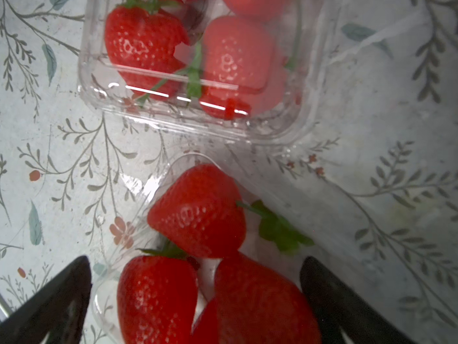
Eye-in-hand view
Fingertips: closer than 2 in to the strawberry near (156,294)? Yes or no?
Yes
